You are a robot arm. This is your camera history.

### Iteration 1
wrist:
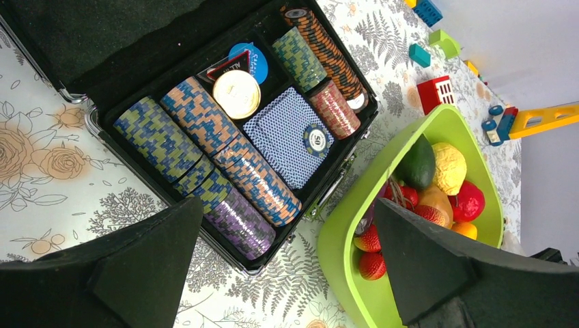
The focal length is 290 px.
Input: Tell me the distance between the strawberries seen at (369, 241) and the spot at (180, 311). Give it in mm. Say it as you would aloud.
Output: two hundred thirty-seven millimetres
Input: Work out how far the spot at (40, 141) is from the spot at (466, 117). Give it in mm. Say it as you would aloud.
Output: seven hundred twenty-eight millimetres
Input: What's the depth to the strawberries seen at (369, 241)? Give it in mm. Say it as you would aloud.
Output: three hundred eighty-four millimetres

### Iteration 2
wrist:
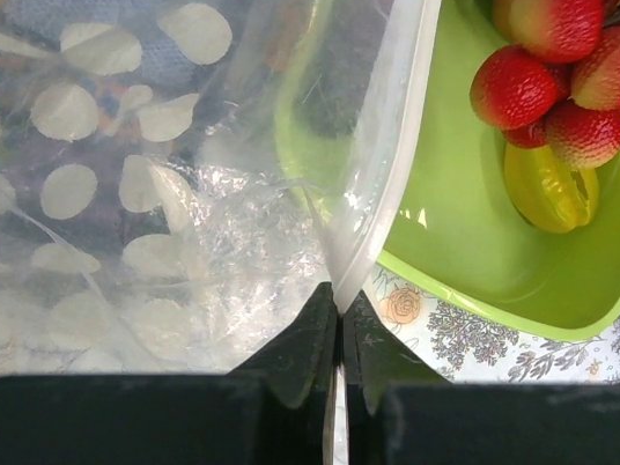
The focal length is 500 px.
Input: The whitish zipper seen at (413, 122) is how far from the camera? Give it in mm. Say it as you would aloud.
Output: one hundred twenty-five millimetres
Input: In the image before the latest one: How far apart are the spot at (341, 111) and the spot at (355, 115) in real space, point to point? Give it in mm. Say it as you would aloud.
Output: twenty-six millimetres

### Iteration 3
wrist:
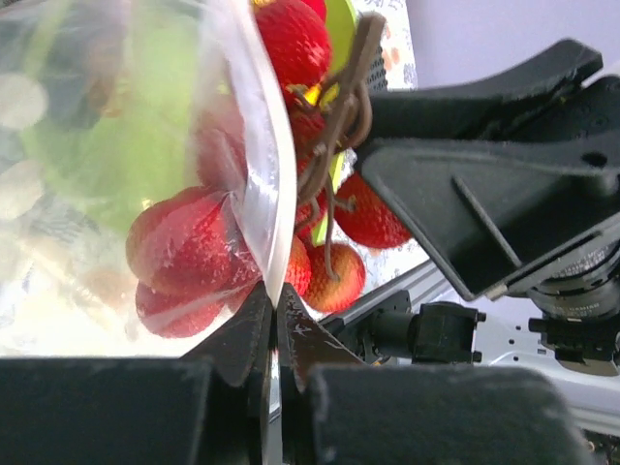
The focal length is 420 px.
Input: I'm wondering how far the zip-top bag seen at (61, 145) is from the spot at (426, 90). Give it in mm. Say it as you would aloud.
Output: two hundred thirty-nine millimetres
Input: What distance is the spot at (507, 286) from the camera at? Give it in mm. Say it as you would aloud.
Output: one hundred seventy-six millimetres

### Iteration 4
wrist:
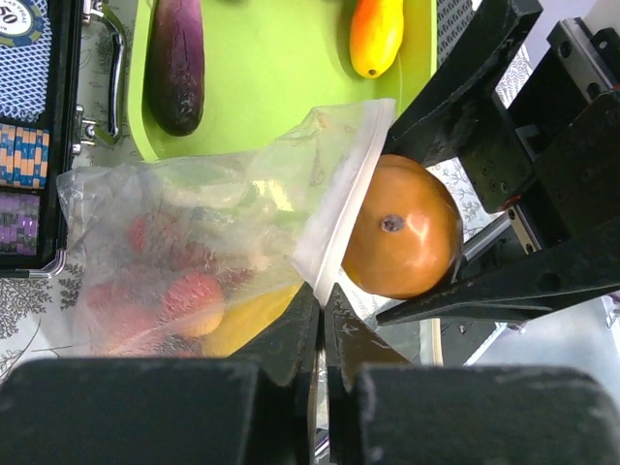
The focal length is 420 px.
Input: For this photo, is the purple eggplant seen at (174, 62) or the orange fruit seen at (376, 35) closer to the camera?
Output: the purple eggplant
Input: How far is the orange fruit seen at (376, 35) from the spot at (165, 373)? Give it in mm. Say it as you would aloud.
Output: four hundred sixty-four millimetres
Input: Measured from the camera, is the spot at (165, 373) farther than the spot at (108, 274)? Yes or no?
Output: no
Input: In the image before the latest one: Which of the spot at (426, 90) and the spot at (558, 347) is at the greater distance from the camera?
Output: the spot at (558, 347)
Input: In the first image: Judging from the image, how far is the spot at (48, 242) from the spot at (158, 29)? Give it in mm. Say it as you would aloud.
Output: one hundred ninety-five millimetres
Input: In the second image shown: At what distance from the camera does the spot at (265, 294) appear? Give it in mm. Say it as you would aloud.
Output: three hundred nineteen millimetres
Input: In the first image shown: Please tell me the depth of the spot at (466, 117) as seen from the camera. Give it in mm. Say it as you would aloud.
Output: six hundred forty-eight millimetres
